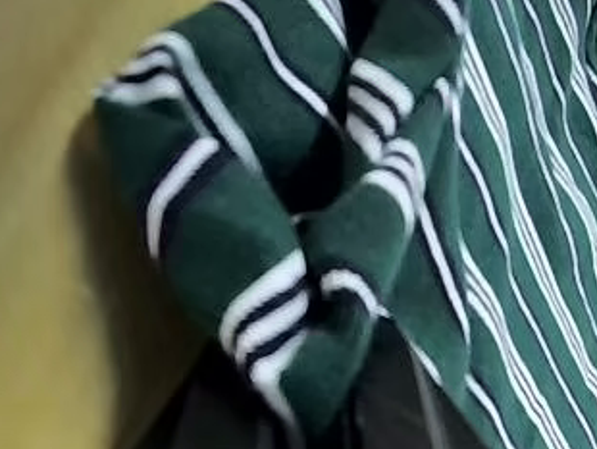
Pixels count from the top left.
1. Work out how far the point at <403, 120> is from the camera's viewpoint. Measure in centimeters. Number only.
9.7
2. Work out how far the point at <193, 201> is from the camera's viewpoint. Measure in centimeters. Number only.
7.1
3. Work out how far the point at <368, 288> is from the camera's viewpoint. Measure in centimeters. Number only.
7.3
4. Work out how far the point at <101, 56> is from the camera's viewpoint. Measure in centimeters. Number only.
8.0
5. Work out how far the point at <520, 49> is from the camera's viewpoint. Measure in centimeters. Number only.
18.9
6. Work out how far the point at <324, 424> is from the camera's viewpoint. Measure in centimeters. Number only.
6.4
